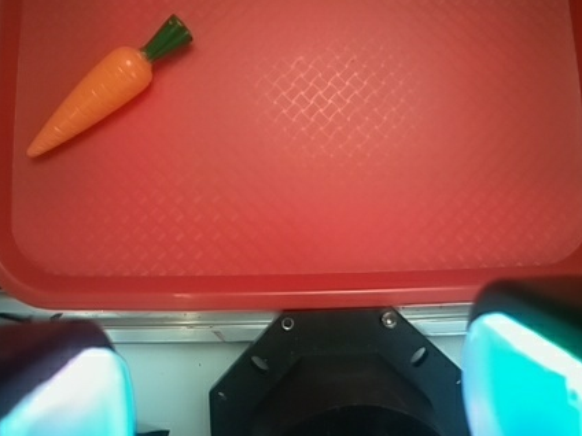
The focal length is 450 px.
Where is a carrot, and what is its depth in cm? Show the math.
Pixel: (121, 76)
Edges: (45, 151), (177, 19)
Apparent span = sqrt((177 - 45)^2 + (151 - 19)^2) = 187 px
Actual span ≈ 11.7 cm
Distance = focal length * actual span / apparent span = 450 * 11.7 / 187 = 28.2 cm
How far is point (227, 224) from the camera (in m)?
0.287
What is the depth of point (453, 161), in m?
0.296
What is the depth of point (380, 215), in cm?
29.0
